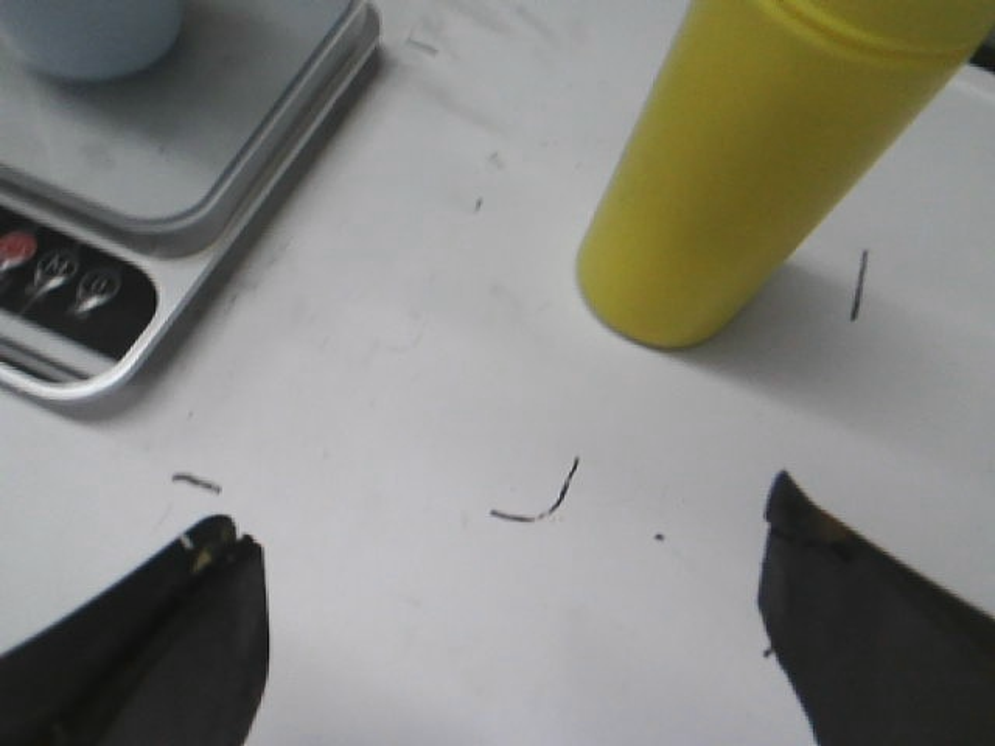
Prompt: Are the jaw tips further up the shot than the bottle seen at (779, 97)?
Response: No.

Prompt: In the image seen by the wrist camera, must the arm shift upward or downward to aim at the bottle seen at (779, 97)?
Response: That's a move up.

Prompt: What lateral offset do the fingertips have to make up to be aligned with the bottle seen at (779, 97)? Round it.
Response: Should be 2in to the right.

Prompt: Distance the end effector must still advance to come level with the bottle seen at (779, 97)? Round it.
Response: The bottle seen at (779, 97): 3in.

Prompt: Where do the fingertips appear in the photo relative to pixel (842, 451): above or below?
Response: In the photo, the fingertips are below pixel (842, 451).

